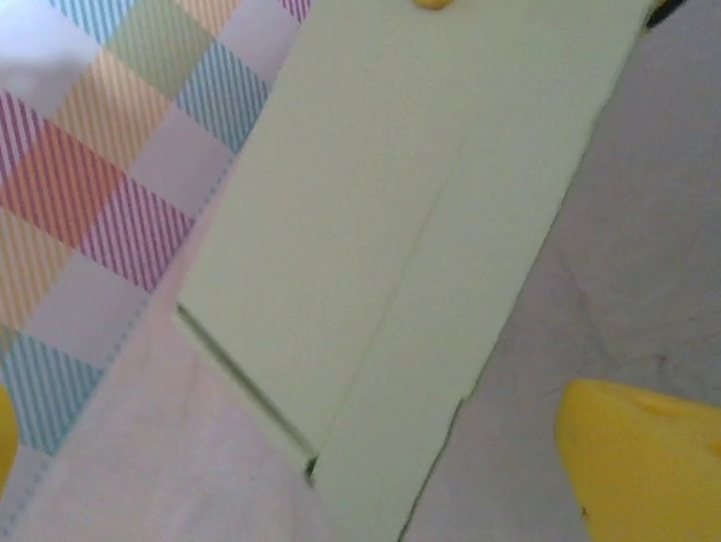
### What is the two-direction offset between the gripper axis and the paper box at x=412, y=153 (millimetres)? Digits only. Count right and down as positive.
33, -21

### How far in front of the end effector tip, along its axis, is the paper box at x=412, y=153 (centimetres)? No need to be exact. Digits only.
6

